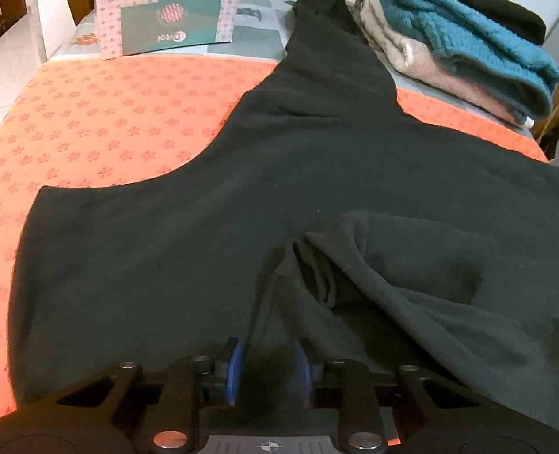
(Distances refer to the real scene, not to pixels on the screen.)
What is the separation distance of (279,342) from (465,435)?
13.0 centimetres

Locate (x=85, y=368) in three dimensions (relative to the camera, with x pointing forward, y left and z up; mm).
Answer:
(139, 101, -71)

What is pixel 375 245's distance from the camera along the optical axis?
0.626 ft

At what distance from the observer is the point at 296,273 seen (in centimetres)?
19.0

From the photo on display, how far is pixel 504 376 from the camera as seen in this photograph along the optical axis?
18.5cm

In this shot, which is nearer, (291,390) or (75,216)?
(291,390)

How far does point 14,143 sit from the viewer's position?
214 mm

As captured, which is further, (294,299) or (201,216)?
(201,216)

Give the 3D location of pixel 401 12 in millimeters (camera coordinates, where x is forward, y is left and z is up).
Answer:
(380, -175, 313)

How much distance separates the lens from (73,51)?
30.5 cm

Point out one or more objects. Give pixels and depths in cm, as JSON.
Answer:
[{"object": "black sweater", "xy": [274, 205], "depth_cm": 23.0}, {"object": "orange-clothed counter", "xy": [96, 134], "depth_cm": 23.9}]

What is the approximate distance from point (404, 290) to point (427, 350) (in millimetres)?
40

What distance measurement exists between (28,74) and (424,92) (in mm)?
2103

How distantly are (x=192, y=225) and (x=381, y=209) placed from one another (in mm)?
144

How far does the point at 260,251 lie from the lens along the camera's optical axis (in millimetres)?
207

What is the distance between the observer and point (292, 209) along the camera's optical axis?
0.232m

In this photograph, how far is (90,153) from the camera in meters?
0.226

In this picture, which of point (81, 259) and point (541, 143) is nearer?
point (81, 259)
